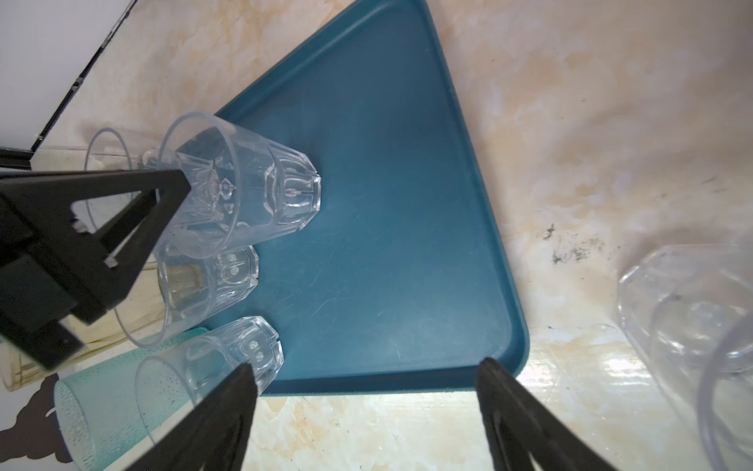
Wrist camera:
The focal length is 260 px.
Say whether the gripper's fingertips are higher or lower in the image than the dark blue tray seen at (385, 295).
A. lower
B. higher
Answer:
A.
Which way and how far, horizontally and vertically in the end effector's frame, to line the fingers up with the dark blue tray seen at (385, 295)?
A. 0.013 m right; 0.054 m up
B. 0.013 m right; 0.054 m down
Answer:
B.
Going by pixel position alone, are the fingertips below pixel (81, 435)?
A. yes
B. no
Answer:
B.
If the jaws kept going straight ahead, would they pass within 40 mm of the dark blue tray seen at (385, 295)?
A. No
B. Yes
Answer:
A.
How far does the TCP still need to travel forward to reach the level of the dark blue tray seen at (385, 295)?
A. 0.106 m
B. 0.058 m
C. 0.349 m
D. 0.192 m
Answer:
A.
